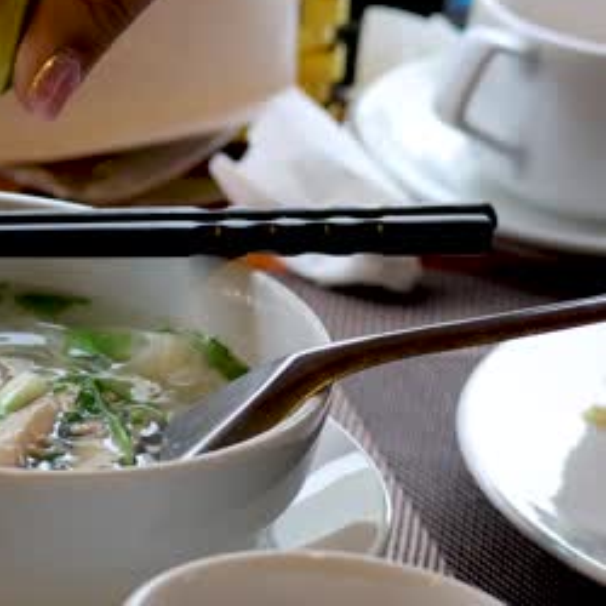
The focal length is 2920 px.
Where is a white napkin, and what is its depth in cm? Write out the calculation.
Position in the image: (316, 183)
Endpoints: (258, 119), (403, 292)
Size in the image = √((403 - 258)² + (292 - 119)²) = 226 px
Physical size ≈ 7.4 cm
Depth = focal length · physical size / size in the image = 2920 · 7.4 / 226 = 95.6 cm
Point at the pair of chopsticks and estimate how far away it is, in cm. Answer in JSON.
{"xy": [23, 233], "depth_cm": 70.9}
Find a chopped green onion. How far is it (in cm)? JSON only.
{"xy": [6, 403], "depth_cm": 68.4}
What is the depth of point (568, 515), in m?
0.75
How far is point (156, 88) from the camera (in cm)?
97.5
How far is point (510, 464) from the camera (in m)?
0.77
